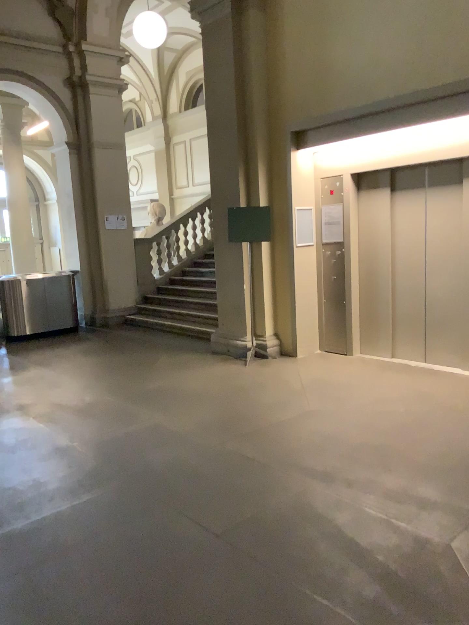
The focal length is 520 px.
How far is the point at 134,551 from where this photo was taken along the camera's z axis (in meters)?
2.51

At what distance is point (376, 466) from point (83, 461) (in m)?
1.96

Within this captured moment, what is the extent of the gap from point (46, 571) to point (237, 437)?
1.75m

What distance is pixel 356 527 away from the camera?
262 cm

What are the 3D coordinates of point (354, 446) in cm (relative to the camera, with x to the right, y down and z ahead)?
(83, 98, 358)

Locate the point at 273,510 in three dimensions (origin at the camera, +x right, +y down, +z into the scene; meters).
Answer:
(0.22, 1.11, 2.82)

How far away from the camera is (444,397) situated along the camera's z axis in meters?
4.46

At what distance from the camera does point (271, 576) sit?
7.50ft

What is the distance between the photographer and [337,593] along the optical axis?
2.16 meters

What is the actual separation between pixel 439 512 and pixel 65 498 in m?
2.10

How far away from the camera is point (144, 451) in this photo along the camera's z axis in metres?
3.68

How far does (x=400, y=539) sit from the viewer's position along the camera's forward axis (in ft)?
8.17

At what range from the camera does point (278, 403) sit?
458 cm

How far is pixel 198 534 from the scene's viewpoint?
263 centimetres

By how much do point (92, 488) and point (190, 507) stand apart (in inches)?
26.8

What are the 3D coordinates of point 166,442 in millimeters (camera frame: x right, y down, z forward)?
(-499, 1010, 3840)
